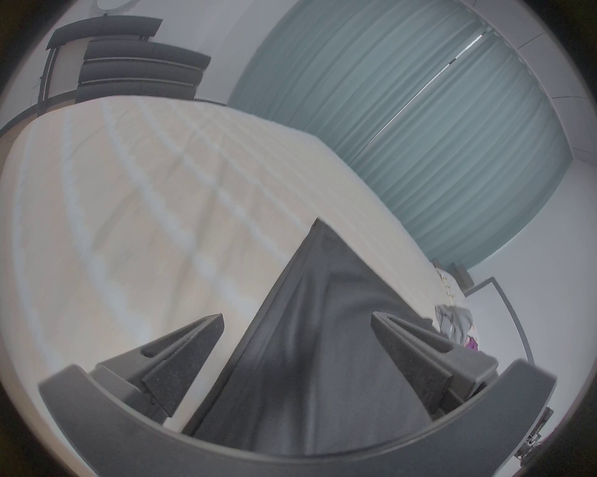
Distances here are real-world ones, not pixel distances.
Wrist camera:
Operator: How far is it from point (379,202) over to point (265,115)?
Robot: 147.7 centimetres.
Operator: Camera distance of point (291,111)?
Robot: 132.4 centimetres.
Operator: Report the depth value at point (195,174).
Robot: 17.8 centimetres.
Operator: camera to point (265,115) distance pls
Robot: 144.0 centimetres.
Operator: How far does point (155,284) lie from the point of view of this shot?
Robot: 9.4 centimetres.
